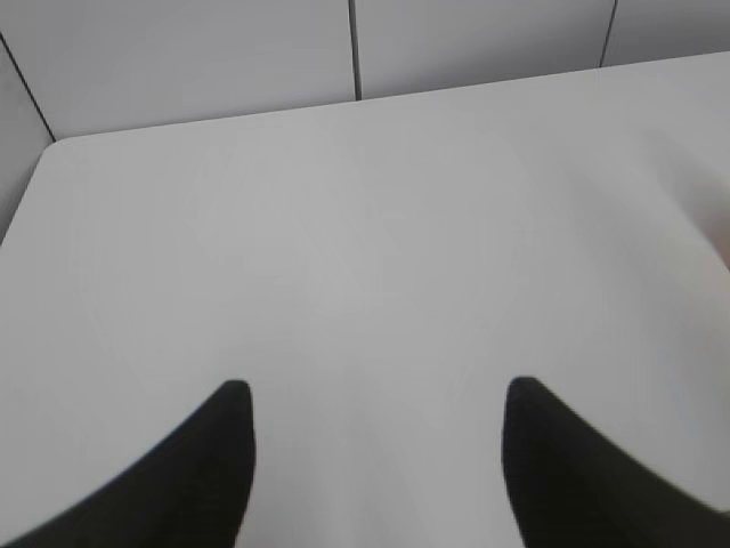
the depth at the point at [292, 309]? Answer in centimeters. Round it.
47cm
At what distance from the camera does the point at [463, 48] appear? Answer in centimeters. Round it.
72cm
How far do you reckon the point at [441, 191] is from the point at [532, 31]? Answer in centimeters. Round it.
31cm
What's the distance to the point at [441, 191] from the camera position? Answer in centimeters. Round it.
57cm
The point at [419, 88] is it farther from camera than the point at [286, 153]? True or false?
true
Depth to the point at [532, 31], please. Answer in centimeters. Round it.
73cm
